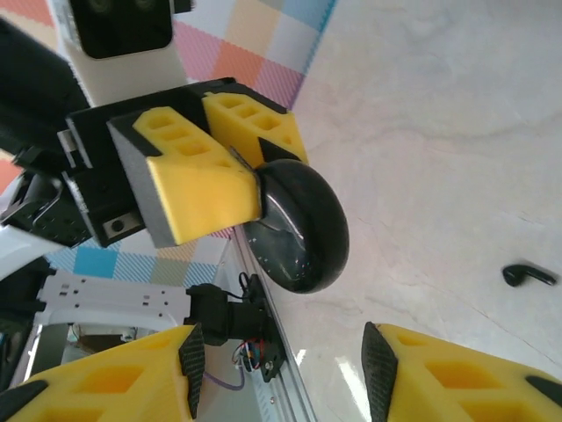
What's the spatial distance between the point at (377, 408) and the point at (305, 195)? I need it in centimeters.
around 5.9 centimetres
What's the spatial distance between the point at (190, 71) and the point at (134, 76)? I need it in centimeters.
around 55.5 centimetres
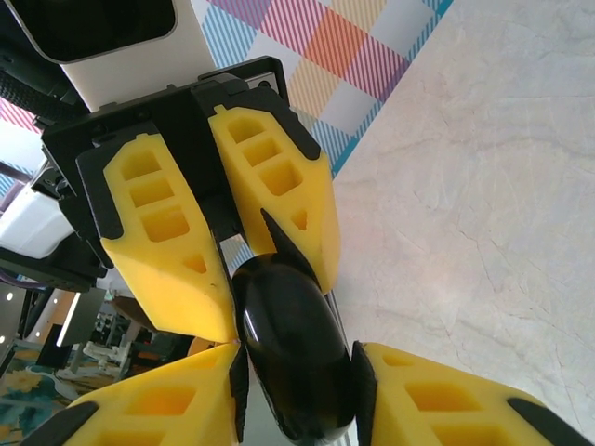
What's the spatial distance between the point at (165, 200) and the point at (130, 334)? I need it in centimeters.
around 379.1 centimetres
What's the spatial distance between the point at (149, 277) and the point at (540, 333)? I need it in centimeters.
around 32.9 centimetres
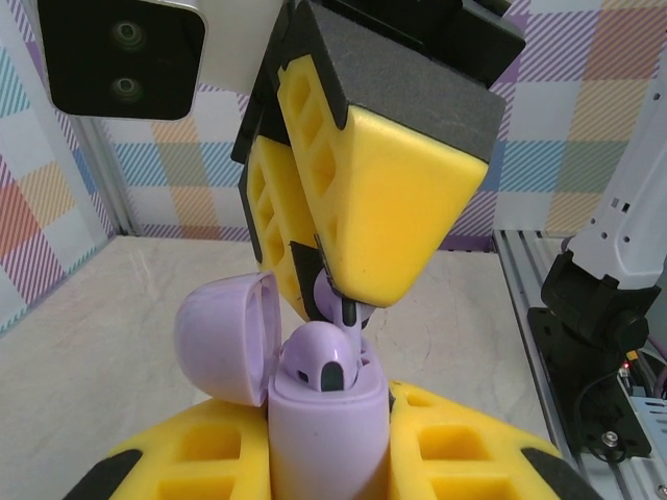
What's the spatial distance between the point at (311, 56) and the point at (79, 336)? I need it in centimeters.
around 60.7 centimetres
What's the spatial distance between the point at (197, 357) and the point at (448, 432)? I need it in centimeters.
around 4.2 centimetres
